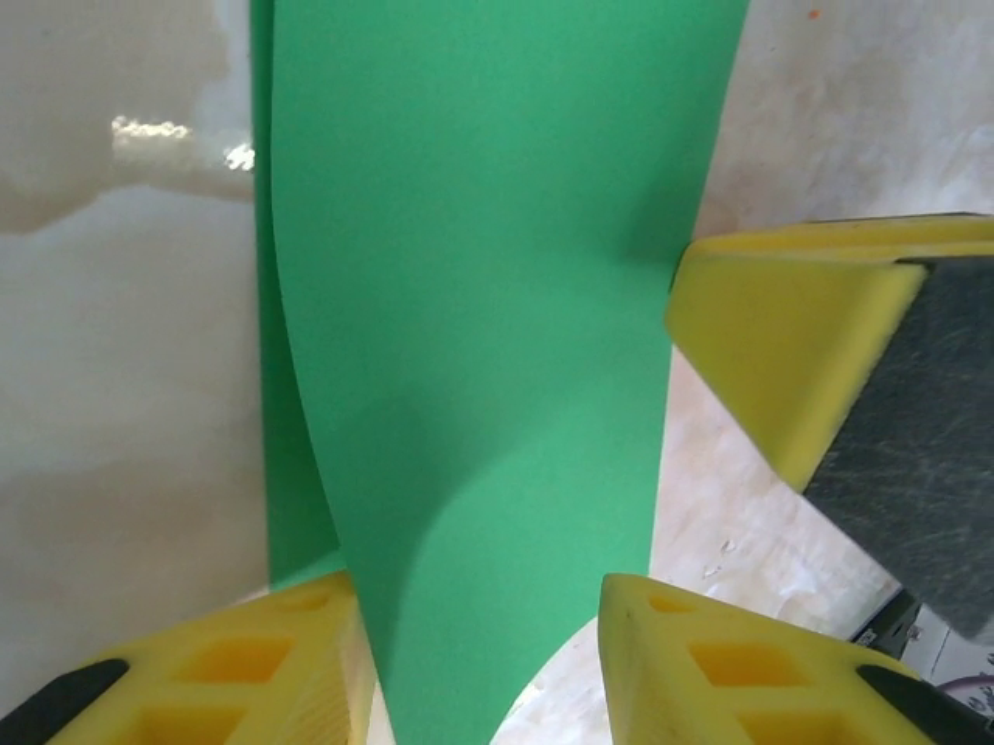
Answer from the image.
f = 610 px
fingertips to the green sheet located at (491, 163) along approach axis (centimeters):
3.4
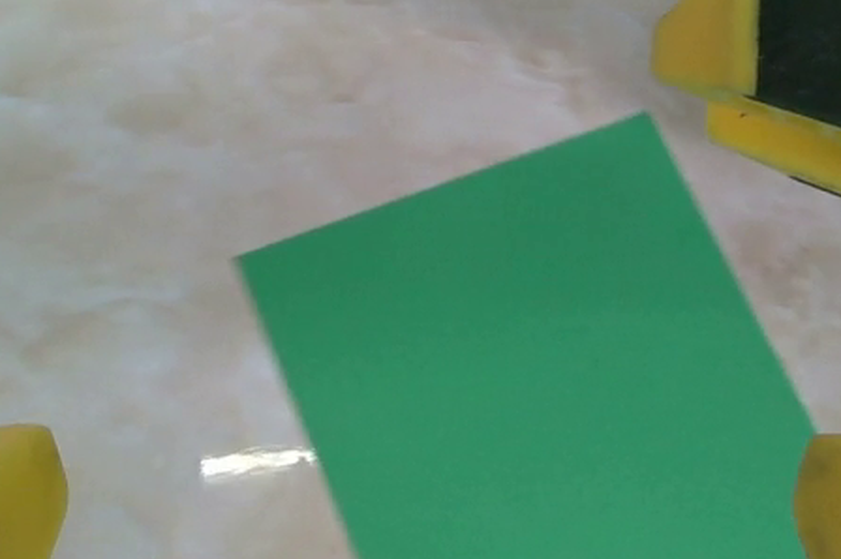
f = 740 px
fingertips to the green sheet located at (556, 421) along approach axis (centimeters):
13.3
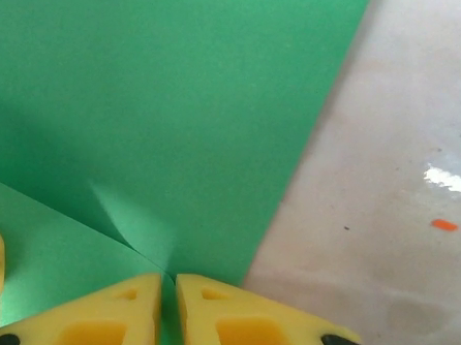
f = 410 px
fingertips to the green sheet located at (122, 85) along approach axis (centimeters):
2.0
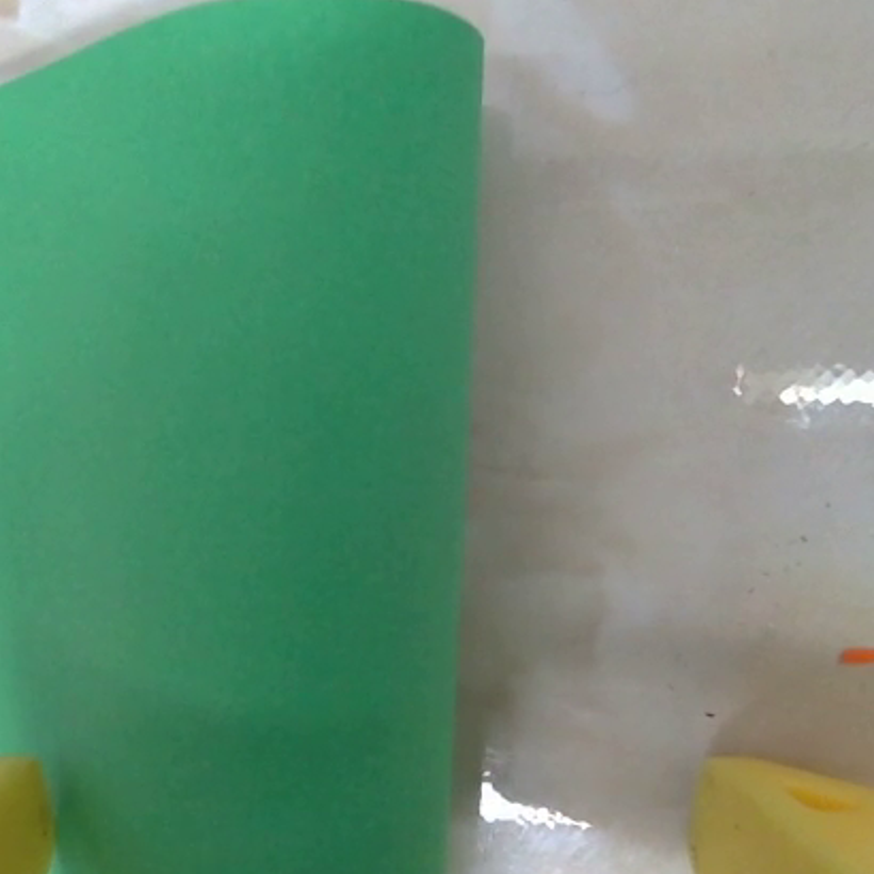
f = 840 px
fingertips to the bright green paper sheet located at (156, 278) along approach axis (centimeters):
1.0
